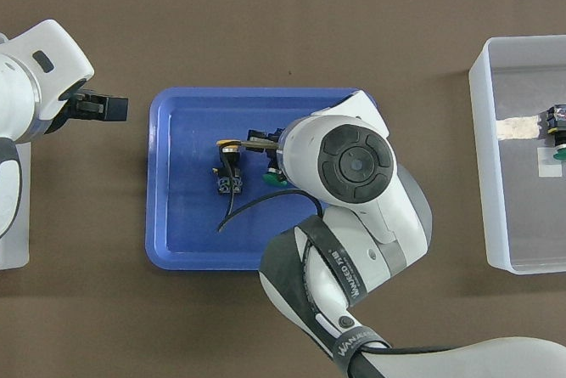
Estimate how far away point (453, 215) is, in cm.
87.9
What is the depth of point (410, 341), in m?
0.85
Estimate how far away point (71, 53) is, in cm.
55.6
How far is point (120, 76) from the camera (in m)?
0.90
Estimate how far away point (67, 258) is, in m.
0.86
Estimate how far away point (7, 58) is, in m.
0.53
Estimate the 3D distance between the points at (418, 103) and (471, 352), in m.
0.52
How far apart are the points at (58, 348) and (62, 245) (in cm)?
14.8
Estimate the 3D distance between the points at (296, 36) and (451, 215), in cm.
36.7
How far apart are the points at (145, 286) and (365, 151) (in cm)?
47.2
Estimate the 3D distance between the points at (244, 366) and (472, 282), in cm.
35.8
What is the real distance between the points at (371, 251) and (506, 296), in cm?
39.3
